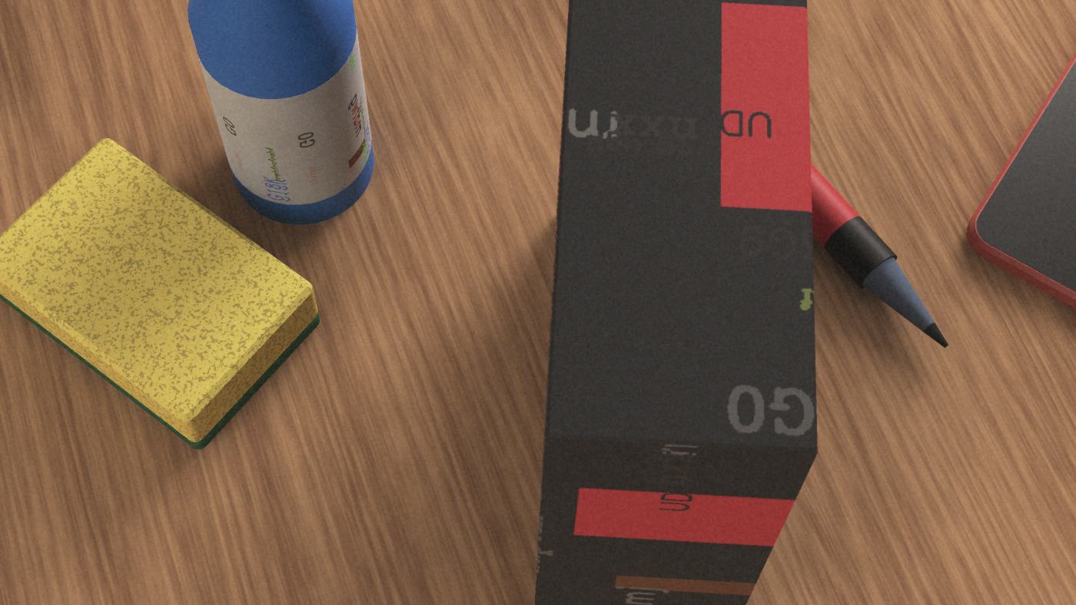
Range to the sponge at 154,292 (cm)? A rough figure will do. 56
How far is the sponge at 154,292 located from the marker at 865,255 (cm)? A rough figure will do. 25
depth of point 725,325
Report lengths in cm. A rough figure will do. 38
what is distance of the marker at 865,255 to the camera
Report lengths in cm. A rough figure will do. 59
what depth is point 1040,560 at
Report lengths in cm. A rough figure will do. 56
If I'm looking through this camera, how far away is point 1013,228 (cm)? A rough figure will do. 61
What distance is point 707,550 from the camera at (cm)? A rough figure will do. 43
